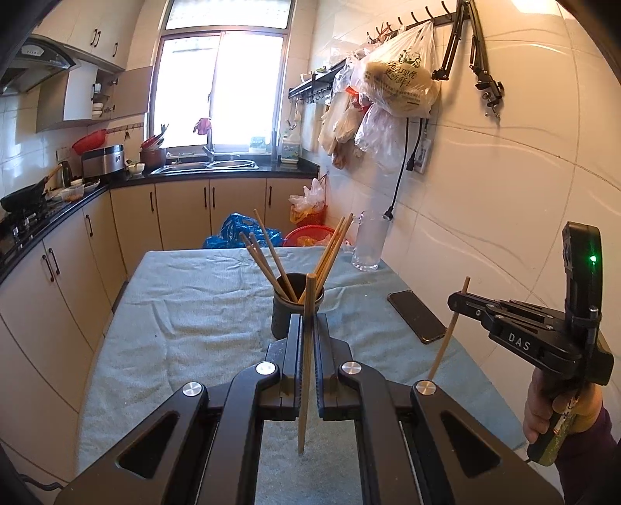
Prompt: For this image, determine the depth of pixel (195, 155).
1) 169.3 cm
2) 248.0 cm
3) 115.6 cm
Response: 1)

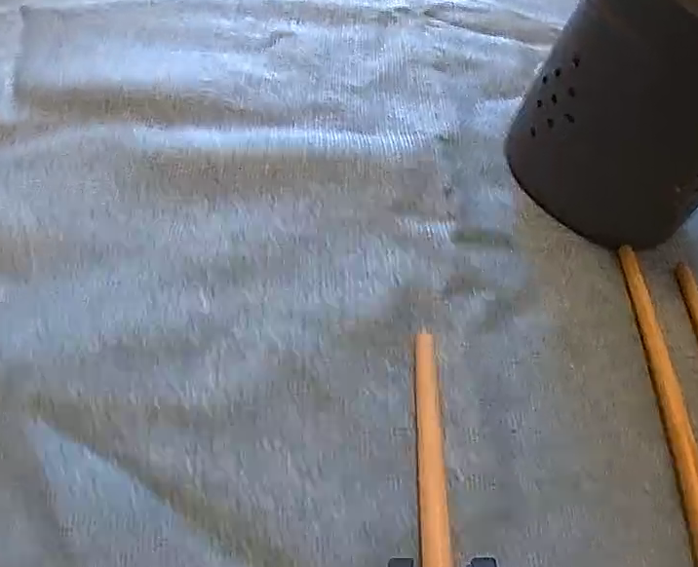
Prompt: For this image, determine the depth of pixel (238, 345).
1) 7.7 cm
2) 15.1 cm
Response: 2)

